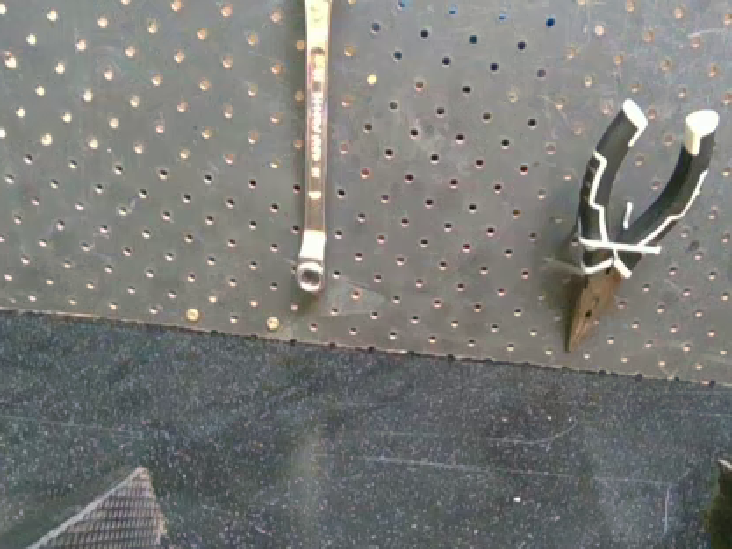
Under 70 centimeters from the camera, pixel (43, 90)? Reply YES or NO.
YES
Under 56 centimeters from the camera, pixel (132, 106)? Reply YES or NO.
YES
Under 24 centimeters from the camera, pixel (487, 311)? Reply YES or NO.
NO
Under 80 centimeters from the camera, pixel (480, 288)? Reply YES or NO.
YES
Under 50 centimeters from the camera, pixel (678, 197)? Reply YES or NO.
YES
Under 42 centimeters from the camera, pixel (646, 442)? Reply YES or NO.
YES
